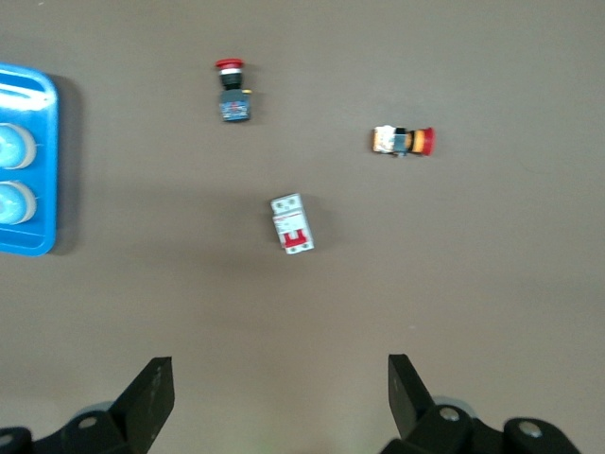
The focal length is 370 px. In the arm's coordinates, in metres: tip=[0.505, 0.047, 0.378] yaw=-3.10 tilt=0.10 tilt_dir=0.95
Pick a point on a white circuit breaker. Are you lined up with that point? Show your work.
White circuit breaker: at (290, 222)
Going straight down, the gripper lands at: (310, 218)
Error right in the image: about -0.023 m
Error up in the image: about 0.006 m
Image right, in the arm's axes = (cos(yaw), sin(yaw)) = (cos(-3.10), sin(-3.10)) = (-0.999, -0.042)
Image up, in the arm's axes = (-sin(yaw), cos(yaw)) = (0.042, -0.999)
Move = error right * image right + error up * image up = -0.023 * (-0.999, -0.042) + 0.006 * (0.042, -0.999) = (0.023, -0.005) m
New position = tip + move = (0.505, 0.047) + (0.023, -0.005) = (0.528, 0.042) m
Length of the move = sqrt(0.023^2 + (-0.005)^2) = 0.024 m
Lined up (within 0.02 m)? 0.024 >= 0.02, so no
